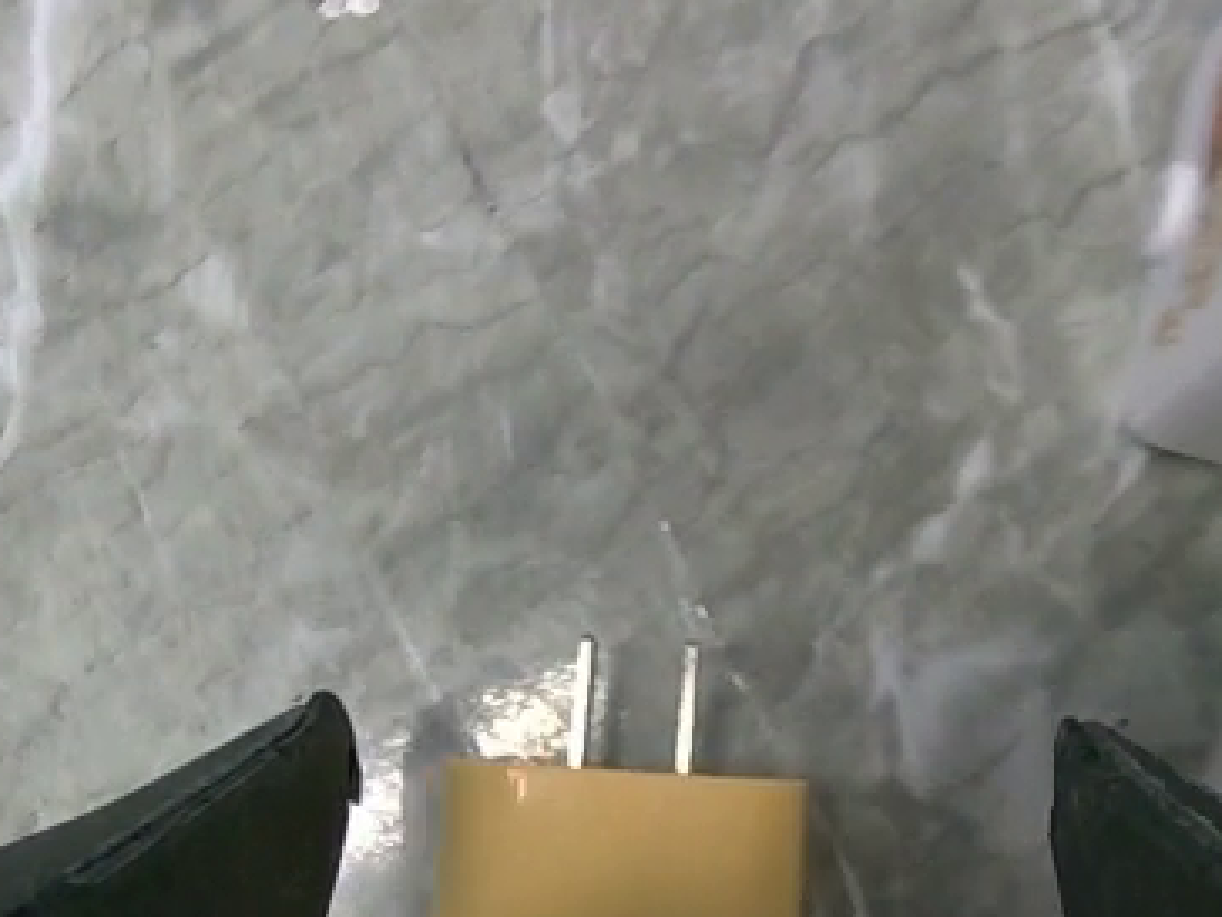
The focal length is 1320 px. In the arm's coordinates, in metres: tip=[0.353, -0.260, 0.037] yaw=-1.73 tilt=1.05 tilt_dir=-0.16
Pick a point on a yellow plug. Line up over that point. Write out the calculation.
Yellow plug: at (616, 905)
Spot straight below the gripper: (705, 750)
Error right in the picture ~ -0.009 m
Error up in the picture ~ -0.019 m
Picture right, in the arm's axes = (cos(yaw), sin(yaw)) = (cos(-1.73), sin(-1.73)) = (-0.159, -0.987)
Picture up, in the arm's axes = (-sin(yaw), cos(yaw)) = (0.987, -0.159)
Move = error right * picture right + error up * picture up = -0.009 * (-0.159, -0.987) + (-0.019) * (0.987, -0.159) = (-0.017, 0.012) m
Goal = tip + move = (0.353, -0.260) + (-0.017, 0.012) = (0.336, -0.248) m
Distance to move = sqrt((-0.017)**2 + 0.012**2) = 0.021 m
Lined up before the move (within 0.02 m)? 0.021 >= 0.02, so no
